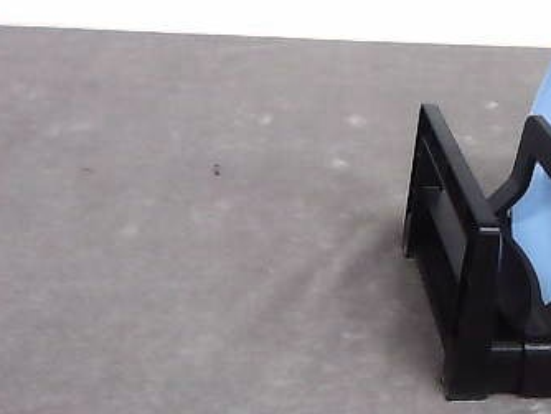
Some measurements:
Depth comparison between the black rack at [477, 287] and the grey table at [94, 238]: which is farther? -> grey table
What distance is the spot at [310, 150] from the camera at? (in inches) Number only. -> 19.6
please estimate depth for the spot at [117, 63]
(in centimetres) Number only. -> 64.2
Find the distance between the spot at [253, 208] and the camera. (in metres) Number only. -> 0.428
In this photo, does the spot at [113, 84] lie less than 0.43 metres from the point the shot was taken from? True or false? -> false
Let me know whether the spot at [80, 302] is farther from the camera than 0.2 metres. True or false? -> true
